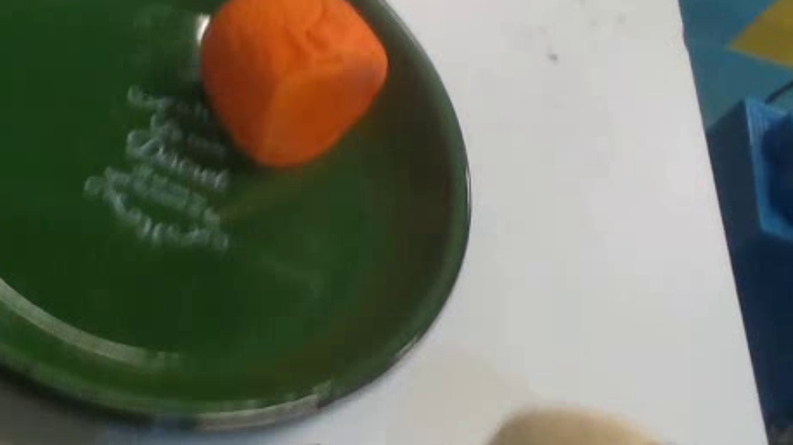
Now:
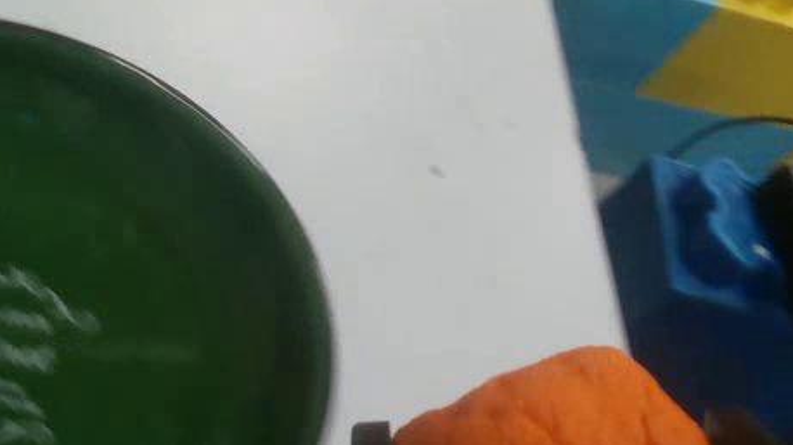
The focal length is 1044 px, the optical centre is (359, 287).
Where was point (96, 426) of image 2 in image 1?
[266, 239]
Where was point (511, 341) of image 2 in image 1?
[622, 213]
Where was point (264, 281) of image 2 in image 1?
[409, 131]
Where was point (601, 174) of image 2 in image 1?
hidden
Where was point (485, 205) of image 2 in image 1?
[602, 92]
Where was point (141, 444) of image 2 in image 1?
[302, 258]
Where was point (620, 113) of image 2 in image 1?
[710, 66]
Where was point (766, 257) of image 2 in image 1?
out of view
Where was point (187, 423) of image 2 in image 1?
[341, 246]
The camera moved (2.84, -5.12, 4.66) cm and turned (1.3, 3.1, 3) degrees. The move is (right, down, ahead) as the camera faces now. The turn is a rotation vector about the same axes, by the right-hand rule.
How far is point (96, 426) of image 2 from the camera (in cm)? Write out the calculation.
Match in image 1: (266, 239)
Lens distortion: small
Without the rotation = (266, 239) rotated by (-1.3, -3.1, -3) degrees = (207, 269)
Disparity in y = 269 - 426 = -157 px
Pixels from centre = 269 - 287 = -18 px
Depth = (focal length * move down - pixels from centre * move ahead) / disparity = (1044 * (-5.12) - (-18) * 4.66) / (-157) = (-5345.28 - (-83.88)) / (-157) = -5261.4 / (-157) = 33.5 cm
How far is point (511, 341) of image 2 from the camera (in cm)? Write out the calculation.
Match in image 1: (622, 213)
Lens distortion: small
Without the rotation = (622, 213) rotated by (-1.3, -3.1, -3) degrees = (559, 225)
Disparity in y = 225 - 341 = -116 px
Pixels from centre = 225 - 287 = -62 px
Depth = (focal length * move down - pixels from centre * move ahead) / disparity = (1044 * (-5.12) - (-62) * 4.66) / (-116) = (-5345.28 - (-288.92)) / (-116) = -5056.36 / (-116) = 43.6 cm
